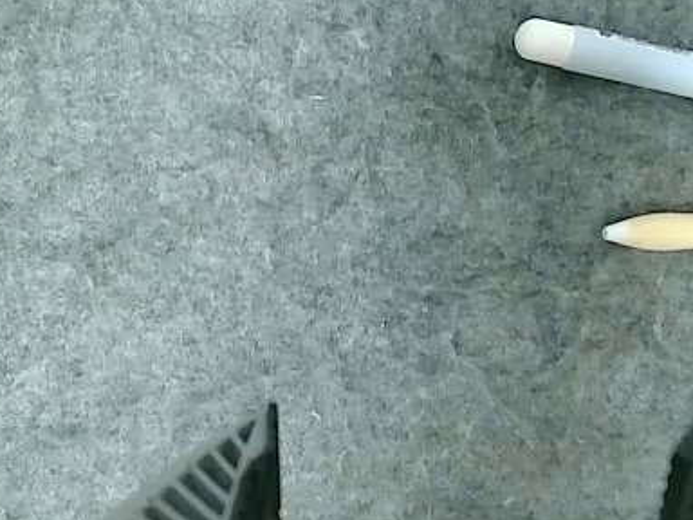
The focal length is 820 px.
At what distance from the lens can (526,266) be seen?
0.749 ft

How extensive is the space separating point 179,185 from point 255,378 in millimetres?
59

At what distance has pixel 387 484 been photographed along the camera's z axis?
24.8 cm

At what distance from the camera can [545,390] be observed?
0.241 m

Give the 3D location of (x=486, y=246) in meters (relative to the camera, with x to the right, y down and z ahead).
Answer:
(0.038, -0.004, 0.226)

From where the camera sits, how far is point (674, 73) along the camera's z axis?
20.8 centimetres

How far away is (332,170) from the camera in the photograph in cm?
22.0

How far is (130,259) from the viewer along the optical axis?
22.4 cm

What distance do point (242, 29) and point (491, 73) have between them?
2.52 inches

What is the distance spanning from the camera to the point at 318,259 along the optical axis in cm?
22.8

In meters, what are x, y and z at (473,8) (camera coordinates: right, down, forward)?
(0.031, -0.062, 0.205)

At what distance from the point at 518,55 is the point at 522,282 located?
0.061 metres

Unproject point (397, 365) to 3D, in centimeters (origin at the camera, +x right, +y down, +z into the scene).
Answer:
(1.5, 3.0, 23.6)

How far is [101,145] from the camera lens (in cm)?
21.4

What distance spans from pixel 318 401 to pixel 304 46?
99 mm

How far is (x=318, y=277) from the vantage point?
0.750 feet

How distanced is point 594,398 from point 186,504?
168 mm

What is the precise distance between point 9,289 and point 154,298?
0.126ft
